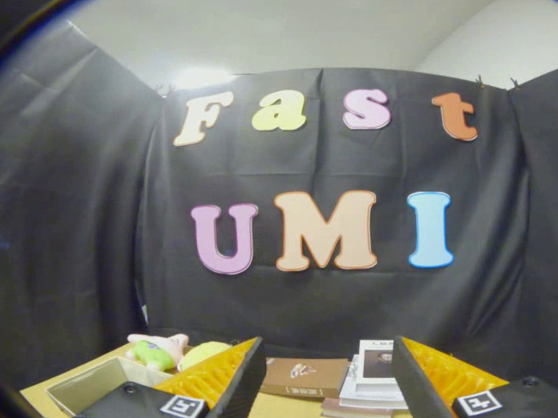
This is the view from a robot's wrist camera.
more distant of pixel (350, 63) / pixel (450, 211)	Pixel (350, 63).
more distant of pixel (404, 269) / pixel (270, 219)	Pixel (270, 219).
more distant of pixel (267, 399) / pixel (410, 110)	Pixel (410, 110).
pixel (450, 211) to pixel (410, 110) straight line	52.1 centimetres.
